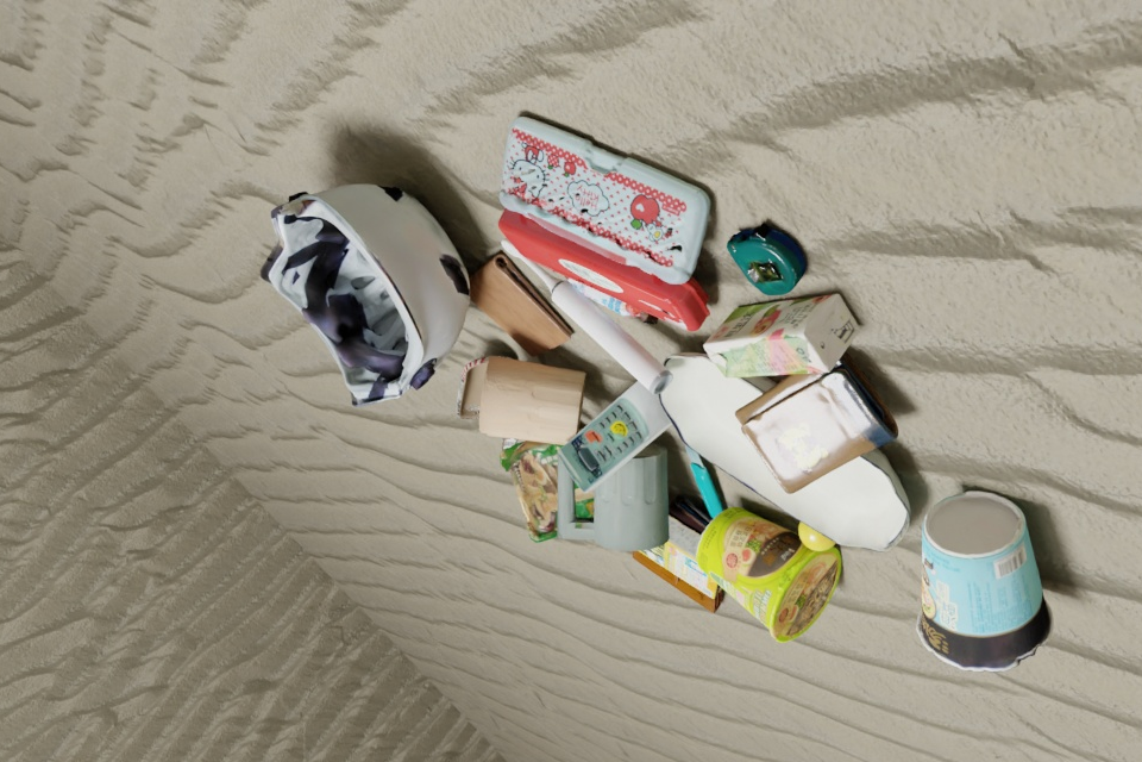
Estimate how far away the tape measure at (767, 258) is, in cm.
83.2
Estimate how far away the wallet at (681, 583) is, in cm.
136.5
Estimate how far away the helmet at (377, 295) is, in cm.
113.7
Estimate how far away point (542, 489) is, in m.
1.24
